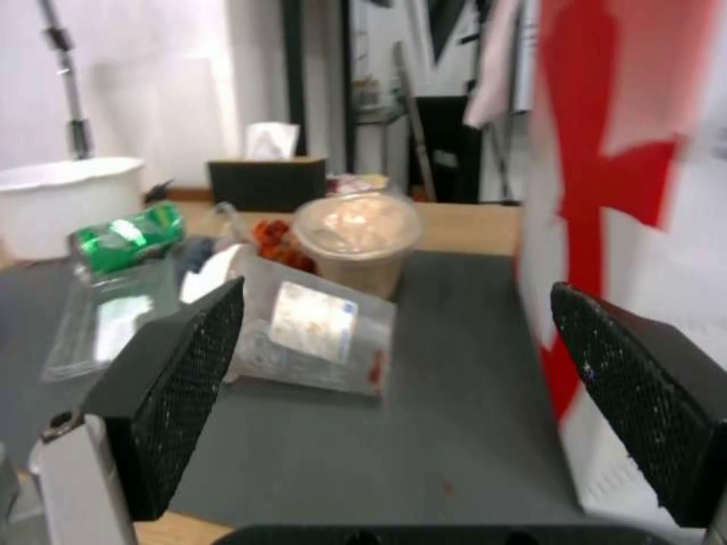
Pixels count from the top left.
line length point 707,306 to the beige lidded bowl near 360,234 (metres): 0.375
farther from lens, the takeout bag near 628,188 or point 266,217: point 266,217
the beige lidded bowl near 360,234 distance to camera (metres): 0.499
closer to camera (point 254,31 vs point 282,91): point 254,31
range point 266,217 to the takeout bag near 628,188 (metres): 0.652
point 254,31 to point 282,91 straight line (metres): 0.155
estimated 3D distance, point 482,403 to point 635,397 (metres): 0.214
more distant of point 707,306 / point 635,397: point 707,306
